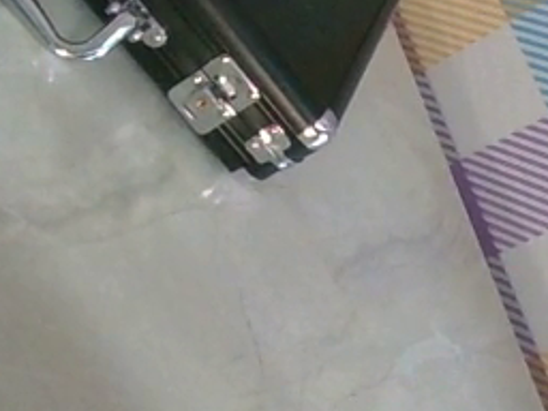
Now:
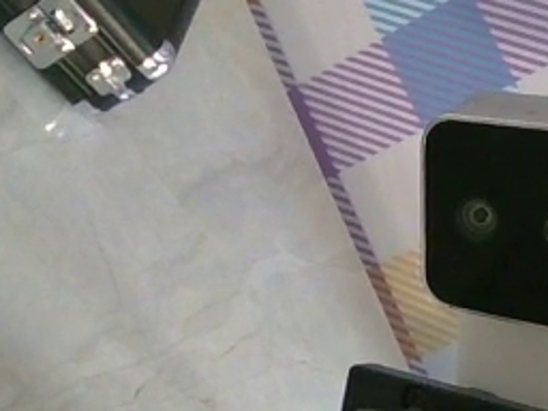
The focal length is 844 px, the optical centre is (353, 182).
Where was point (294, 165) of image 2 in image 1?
[453, 243]
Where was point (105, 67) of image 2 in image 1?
[265, 134]
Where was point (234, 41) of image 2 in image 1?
[397, 112]
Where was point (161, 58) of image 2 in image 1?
[322, 128]
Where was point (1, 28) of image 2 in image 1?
[165, 92]
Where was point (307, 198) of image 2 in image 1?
[465, 278]
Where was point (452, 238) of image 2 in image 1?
moved
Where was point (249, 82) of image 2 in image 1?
[410, 154]
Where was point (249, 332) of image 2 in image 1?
out of view
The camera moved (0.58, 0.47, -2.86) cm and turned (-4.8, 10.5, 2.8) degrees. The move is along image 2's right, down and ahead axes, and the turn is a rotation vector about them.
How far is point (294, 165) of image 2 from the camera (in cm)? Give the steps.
In image 1: (453, 243)
Lens distortion: small
Without the rotation = (453, 243) rotated by (4.8, -10.5, -2.8) degrees = (299, 171)
Shift in y = 171 - 165 = 6 px, too small to triangulate
Depth by eye ~ 64.8 cm
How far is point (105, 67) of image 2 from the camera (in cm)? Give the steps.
In image 1: (265, 134)
Lens distortion: small
Without the rotation = (265, 134) rotated by (4.8, -10.5, -2.8) degrees = (98, 68)
Shift in x = 98 - 105 = -7 px, too small to triangulate
Depth by eye ~ 41.1 cm
